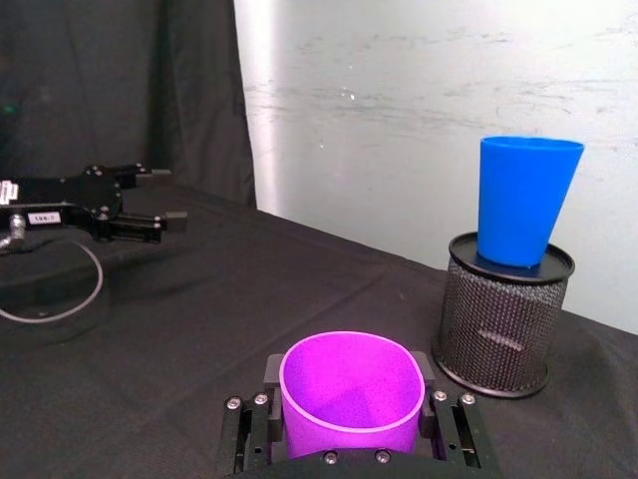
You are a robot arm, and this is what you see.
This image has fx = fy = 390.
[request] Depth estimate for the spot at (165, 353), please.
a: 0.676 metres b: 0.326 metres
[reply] b
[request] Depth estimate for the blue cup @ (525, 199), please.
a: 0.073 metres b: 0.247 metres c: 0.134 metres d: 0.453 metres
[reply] b
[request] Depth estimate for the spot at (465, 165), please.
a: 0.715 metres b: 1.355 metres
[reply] a
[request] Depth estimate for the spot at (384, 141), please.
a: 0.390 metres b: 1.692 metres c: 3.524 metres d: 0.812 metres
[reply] d
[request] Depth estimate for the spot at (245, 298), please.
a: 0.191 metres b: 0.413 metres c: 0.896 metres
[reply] b
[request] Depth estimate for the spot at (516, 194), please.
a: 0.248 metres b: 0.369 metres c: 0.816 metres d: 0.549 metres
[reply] a
